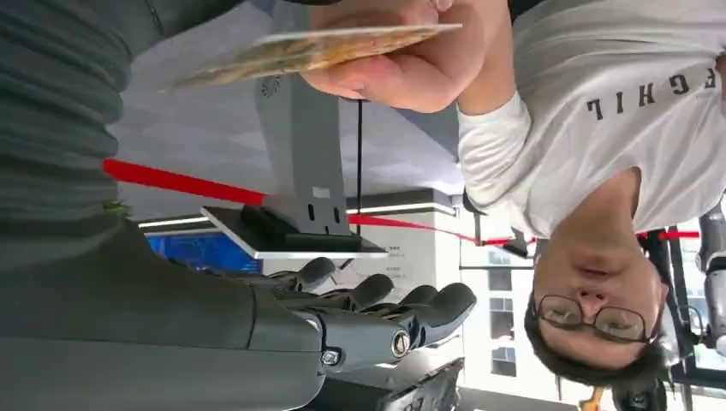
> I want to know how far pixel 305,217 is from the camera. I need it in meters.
1.017
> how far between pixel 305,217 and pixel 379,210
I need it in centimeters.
440.7
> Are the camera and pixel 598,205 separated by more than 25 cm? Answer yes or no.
Yes.
